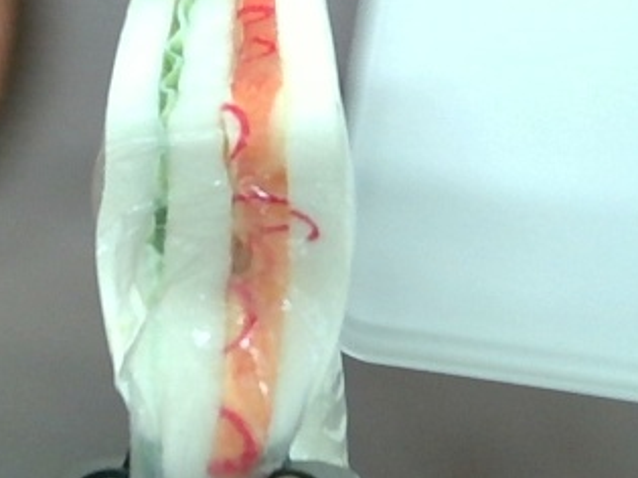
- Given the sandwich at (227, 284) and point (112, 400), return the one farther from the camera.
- point (112, 400)
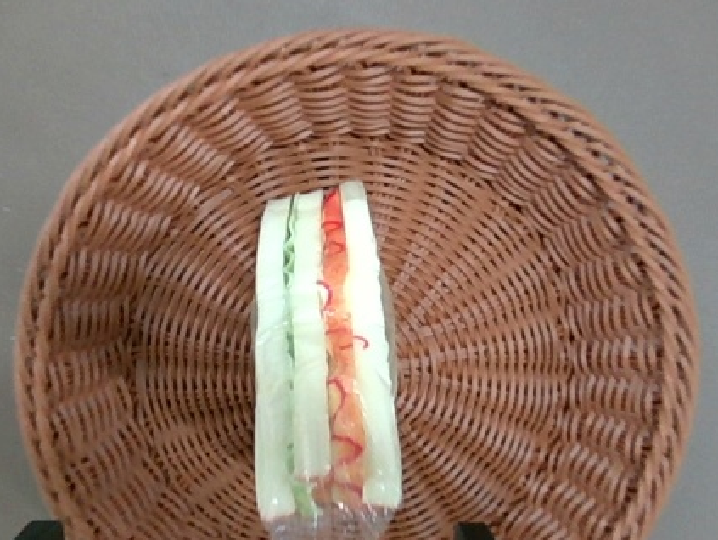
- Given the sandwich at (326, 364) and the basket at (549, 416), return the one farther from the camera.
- the basket
